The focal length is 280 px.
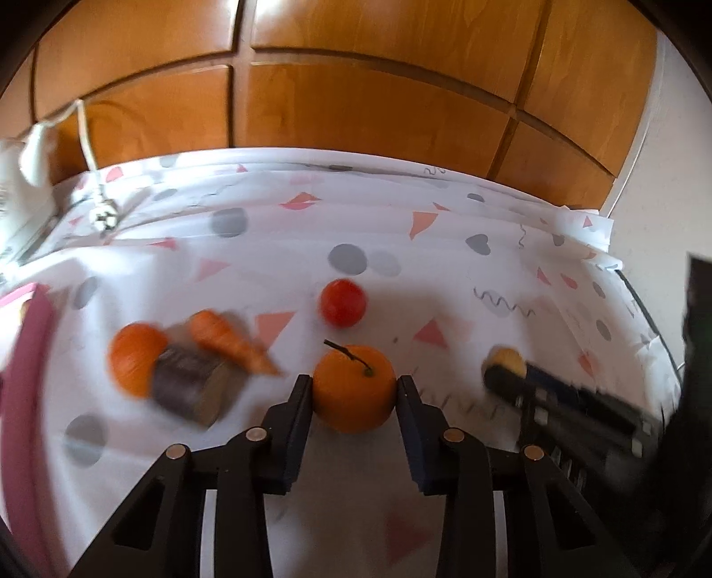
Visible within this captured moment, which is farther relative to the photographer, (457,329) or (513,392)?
(457,329)

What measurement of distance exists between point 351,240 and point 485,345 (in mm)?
132

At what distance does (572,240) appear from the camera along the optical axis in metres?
0.29

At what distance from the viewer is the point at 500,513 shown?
9.5cm

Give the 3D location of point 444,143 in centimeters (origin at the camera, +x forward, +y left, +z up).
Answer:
(33.7, -12.6, 20.9)

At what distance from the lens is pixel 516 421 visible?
135mm

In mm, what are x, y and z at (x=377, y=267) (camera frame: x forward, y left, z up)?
(212, -17, 17)

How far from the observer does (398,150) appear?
0.34 m

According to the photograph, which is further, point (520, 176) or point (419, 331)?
point (520, 176)

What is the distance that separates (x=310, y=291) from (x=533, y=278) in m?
0.23

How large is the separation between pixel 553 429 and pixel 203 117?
16.74 inches

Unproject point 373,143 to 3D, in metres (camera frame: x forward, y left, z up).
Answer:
(0.329, -0.024, 0.195)

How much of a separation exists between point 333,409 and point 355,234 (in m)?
0.15

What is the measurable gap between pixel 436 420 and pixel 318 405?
4.7 cm

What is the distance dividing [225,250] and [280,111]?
0.21 meters

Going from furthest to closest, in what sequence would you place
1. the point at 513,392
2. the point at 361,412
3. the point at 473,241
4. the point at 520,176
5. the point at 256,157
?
1. the point at 520,176
2. the point at 256,157
3. the point at 473,241
4. the point at 513,392
5. the point at 361,412

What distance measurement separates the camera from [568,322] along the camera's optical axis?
8.49 inches

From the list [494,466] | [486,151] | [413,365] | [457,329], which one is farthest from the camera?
[486,151]

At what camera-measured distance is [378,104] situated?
0.29 metres

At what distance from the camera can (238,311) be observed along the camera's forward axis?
158mm

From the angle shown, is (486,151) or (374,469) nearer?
(374,469)

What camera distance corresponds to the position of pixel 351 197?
0.27 metres

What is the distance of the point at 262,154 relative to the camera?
29.2cm
